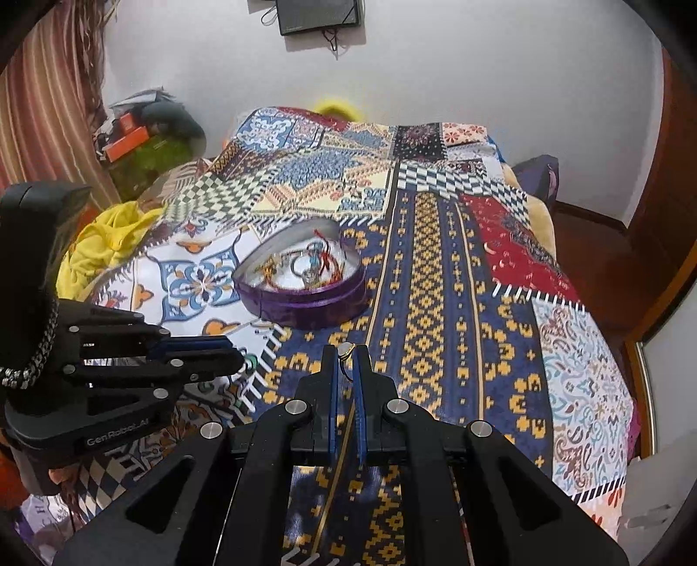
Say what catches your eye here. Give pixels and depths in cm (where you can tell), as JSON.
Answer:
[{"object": "patchwork bedspread", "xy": [435, 305], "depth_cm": 18.2}, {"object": "gold ring", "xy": [347, 349]}]

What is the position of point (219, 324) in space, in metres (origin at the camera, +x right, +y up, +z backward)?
(-0.098, -0.030, -0.204)

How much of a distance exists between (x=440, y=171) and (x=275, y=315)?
0.322 m

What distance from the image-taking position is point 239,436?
6.7 cm

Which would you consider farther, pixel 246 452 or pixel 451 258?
pixel 451 258

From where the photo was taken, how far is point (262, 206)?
32.3cm

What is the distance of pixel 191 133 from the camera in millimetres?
1343

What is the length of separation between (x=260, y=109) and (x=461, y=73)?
1018 mm

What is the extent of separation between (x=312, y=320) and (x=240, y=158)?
0.517m

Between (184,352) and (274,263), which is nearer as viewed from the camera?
(184,352)

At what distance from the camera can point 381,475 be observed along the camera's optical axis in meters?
0.111

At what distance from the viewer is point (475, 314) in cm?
17.1

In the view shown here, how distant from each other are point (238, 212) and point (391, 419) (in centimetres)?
32.4

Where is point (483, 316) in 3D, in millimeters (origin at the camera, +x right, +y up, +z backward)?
(100, -20, -169)

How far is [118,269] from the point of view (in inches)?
8.78

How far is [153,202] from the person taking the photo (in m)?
0.888

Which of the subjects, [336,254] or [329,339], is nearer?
[329,339]

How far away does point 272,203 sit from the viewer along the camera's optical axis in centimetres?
32.2
